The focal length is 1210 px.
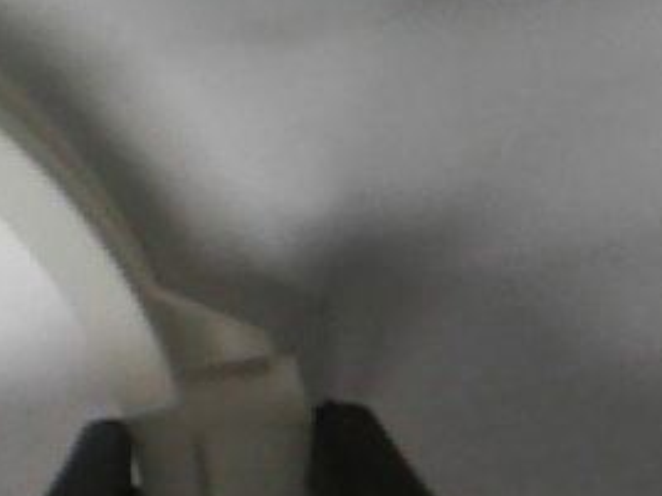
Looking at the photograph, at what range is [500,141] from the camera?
0.420 ft

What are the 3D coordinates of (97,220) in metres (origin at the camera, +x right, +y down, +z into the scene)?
(-0.022, -0.002, 0.111)

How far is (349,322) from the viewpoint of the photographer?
13.2 cm

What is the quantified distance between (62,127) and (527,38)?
0.049 metres

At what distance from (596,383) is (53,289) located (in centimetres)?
5.9

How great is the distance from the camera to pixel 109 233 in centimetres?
11.2

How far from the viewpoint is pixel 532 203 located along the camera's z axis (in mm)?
130

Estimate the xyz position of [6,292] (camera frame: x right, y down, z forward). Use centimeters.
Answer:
(-3.5, 0.5, 13.1)

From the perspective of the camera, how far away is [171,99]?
0.125 metres

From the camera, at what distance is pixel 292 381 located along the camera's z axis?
0.382ft

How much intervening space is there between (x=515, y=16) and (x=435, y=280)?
1.13 inches

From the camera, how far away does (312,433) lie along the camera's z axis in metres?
0.118

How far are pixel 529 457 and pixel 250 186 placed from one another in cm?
4.3

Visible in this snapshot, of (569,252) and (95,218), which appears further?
(569,252)

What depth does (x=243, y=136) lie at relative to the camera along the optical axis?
12.7 centimetres

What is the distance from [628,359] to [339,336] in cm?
3.1

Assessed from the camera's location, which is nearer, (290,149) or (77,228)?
(77,228)

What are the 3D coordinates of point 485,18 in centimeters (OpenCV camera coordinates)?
(1.6, -2.3, 12.5)

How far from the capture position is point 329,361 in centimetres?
13.3

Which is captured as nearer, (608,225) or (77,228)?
(77,228)
